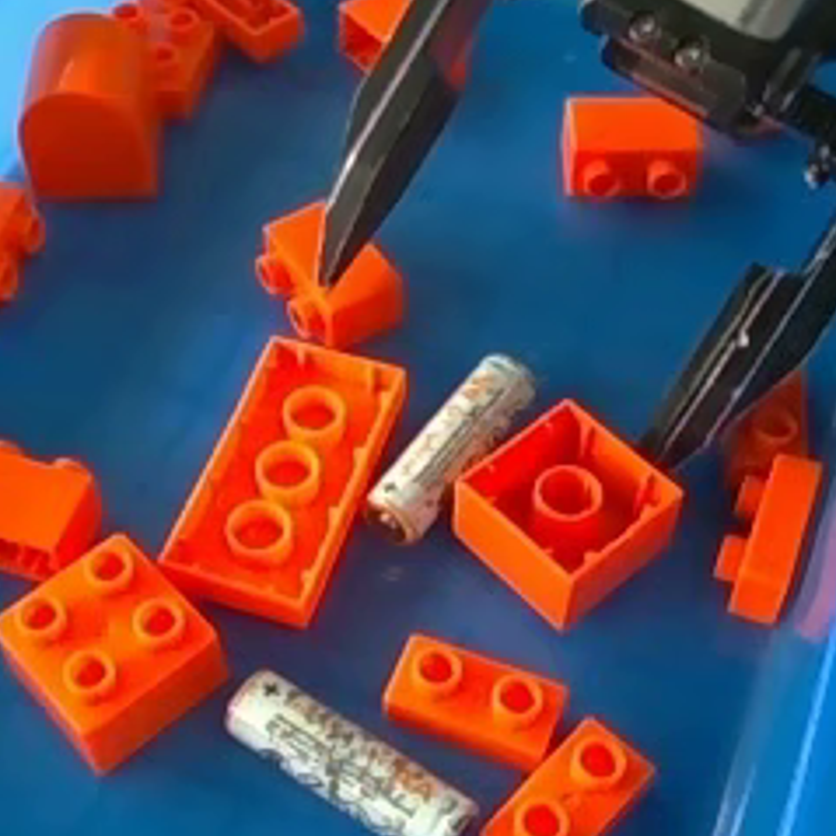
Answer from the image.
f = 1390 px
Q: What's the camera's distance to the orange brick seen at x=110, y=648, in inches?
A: Approx. 9.6 in.
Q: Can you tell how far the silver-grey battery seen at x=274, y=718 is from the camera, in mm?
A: Approx. 238 mm.
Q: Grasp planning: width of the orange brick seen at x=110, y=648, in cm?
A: Approx. 3.0 cm.
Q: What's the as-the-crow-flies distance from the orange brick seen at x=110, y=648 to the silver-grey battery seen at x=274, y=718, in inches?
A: Approx. 1.2 in.
